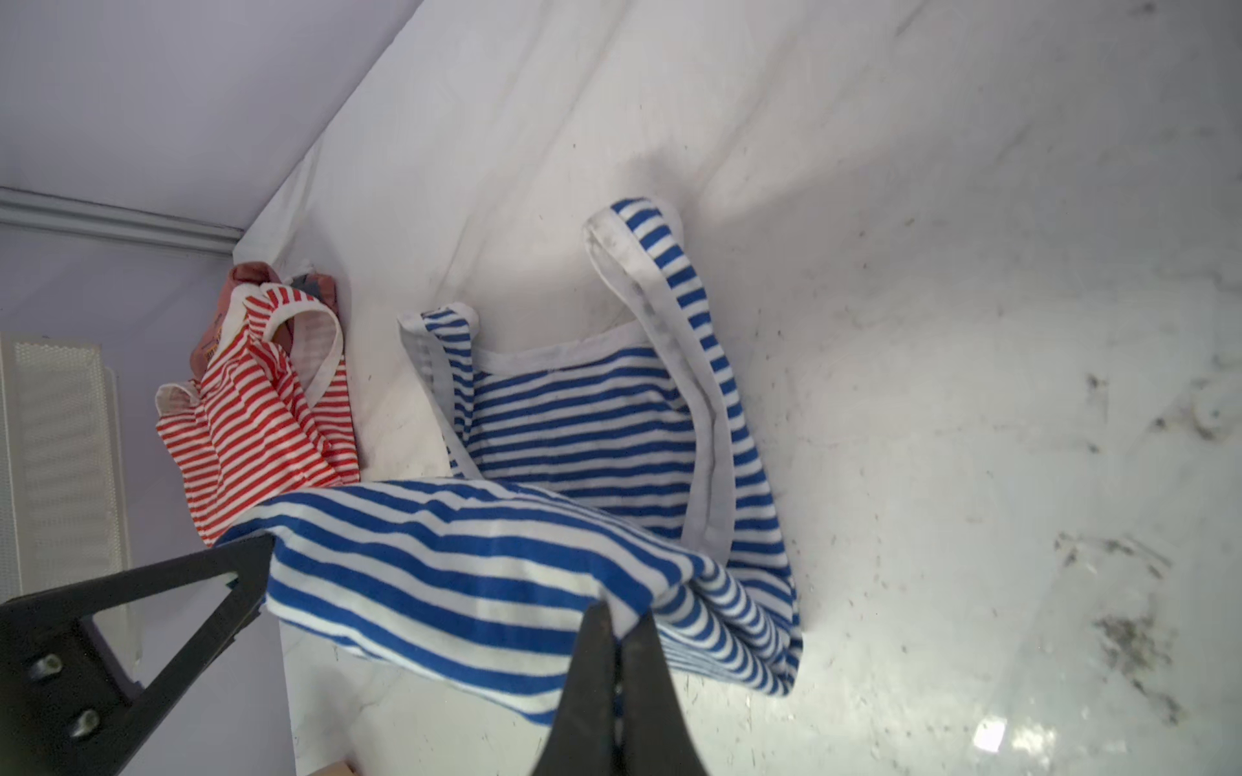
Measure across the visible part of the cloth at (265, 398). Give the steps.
Actual span ≈ 19.4 cm
Edge pixels: (162, 439), (345, 367)
Span in the image = √((345 - 162)² + (439 - 367)²) = 197 px
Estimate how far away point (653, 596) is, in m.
0.091
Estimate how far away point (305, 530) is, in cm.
16.0
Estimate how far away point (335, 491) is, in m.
0.169
